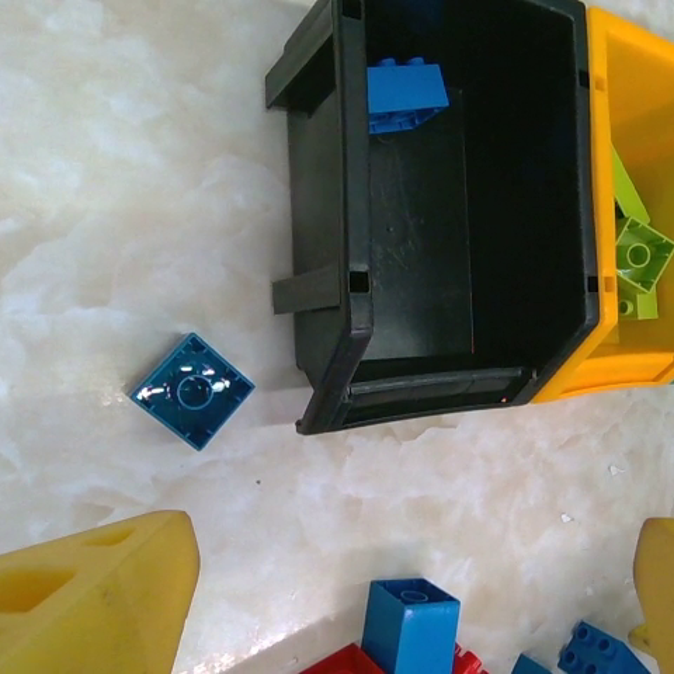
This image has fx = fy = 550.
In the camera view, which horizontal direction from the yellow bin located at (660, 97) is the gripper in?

left

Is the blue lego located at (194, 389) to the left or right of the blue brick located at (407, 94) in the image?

left

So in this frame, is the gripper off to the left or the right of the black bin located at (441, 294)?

left

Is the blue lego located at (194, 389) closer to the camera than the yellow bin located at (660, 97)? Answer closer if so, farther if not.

closer

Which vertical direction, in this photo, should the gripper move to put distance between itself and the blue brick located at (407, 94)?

down

